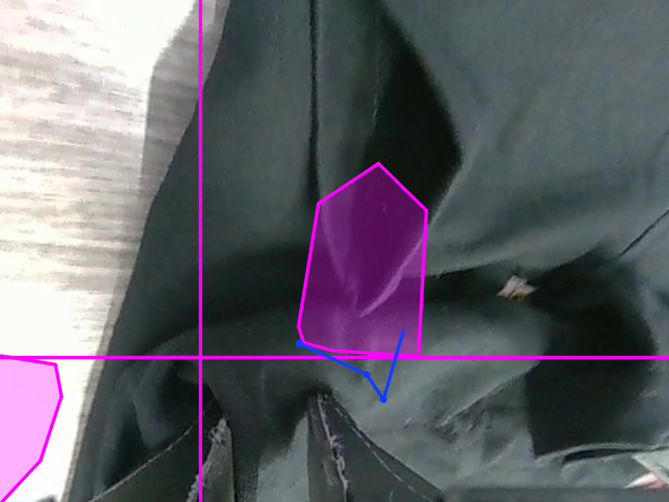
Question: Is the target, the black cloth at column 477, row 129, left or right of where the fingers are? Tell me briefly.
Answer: Pretty sure it's right.

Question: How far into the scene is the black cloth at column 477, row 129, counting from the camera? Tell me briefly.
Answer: Looks like 15.5 centimeters.

